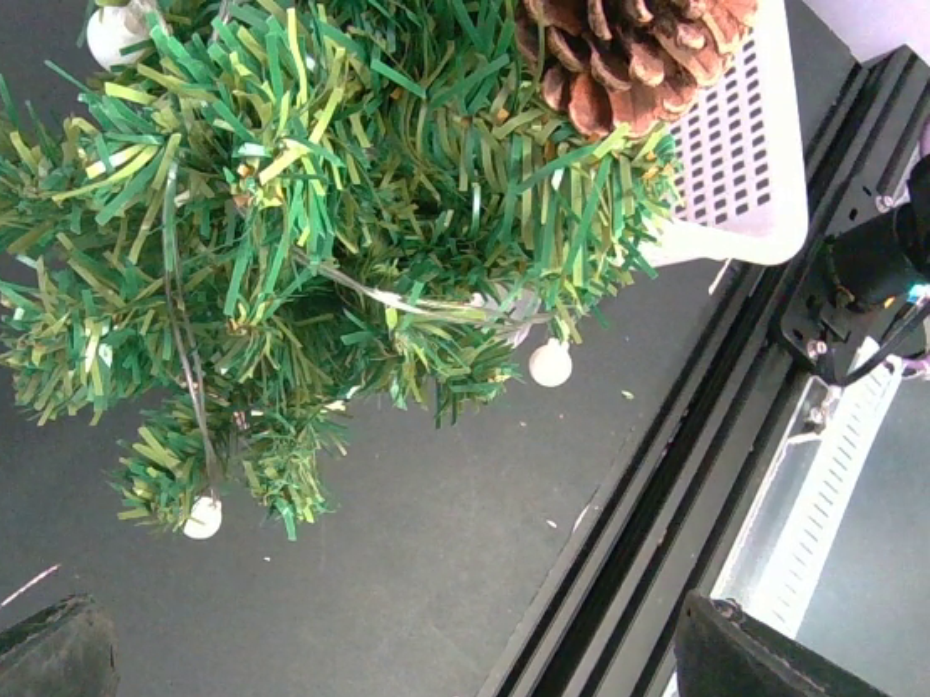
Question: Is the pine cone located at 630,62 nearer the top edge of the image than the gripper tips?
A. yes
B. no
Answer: A

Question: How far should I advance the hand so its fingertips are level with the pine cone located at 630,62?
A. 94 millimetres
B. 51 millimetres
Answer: B

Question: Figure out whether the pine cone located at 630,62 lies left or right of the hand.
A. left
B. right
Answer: B

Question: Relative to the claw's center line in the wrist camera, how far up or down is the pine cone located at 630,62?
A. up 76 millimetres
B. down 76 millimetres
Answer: A

